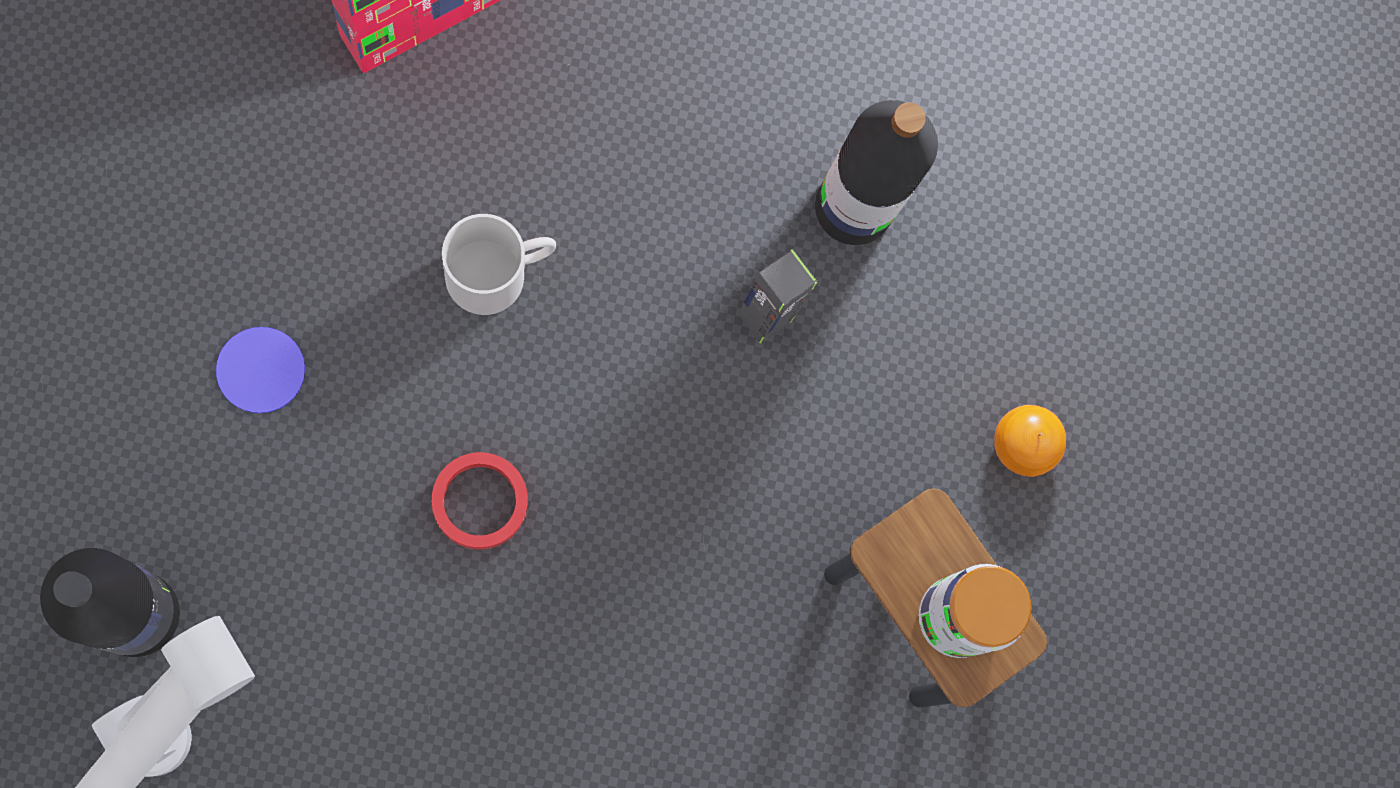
**Question:** From the mug @ x=488, y=262, how far is the jar @ x=975, y=611?
**Answer:** 68 centimeters.

**Question:** Find the distance between the bottle @ x=876, y=171 and the camera.
**Answer:** 194 centimeters.

**Question:** Can you tell if the spot at pixel x=449, y=527 is more than 90 centimeters away from the camera? (yes/no)
**Answer:** Yes.

